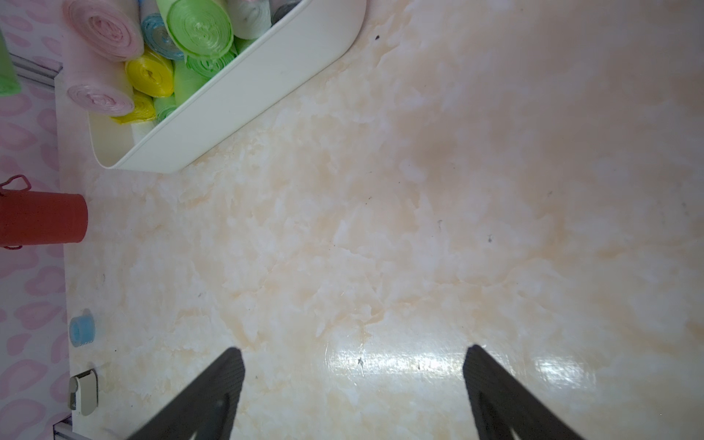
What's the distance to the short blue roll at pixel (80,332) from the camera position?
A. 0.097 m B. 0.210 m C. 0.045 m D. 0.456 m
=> D
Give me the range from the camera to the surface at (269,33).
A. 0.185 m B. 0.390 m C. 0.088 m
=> A
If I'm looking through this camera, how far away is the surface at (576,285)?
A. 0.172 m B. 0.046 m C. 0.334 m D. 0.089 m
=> A
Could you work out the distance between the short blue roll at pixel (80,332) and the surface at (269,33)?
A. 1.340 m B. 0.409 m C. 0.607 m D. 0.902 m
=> C
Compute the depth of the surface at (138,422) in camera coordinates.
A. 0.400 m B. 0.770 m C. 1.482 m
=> A
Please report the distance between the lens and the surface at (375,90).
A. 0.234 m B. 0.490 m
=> A
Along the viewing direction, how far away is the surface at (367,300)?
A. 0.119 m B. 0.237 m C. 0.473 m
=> B
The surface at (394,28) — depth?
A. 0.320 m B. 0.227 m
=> B
